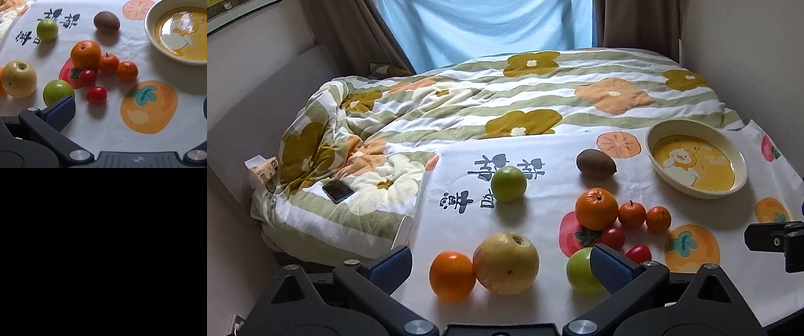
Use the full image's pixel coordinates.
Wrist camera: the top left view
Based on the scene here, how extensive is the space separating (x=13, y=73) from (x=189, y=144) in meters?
0.312

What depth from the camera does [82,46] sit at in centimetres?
36.0

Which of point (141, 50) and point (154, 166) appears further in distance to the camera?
point (141, 50)

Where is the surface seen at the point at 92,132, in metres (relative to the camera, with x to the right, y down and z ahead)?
(-0.019, 0.079, 0.320)

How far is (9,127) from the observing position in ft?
0.292

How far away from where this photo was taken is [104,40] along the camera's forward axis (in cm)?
41.5

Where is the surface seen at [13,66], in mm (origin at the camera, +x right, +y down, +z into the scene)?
(-166, -26, 340)

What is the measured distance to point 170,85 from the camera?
329 mm

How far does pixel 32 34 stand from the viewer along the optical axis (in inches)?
18.94

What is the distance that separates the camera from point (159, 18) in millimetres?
400

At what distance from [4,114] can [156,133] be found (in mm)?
296

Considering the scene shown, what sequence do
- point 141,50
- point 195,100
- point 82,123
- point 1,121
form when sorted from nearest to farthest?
point 1,121
point 195,100
point 82,123
point 141,50

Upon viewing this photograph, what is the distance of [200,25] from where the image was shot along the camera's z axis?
14.55 inches

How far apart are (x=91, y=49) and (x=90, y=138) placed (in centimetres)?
15.7

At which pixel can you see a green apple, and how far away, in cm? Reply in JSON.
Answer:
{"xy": [47, 30], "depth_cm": 42.5}

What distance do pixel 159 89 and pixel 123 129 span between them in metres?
0.091

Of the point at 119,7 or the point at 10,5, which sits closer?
the point at 119,7

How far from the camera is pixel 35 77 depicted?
366mm

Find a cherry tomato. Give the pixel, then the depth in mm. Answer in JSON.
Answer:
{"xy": [87, 77], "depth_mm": 352}
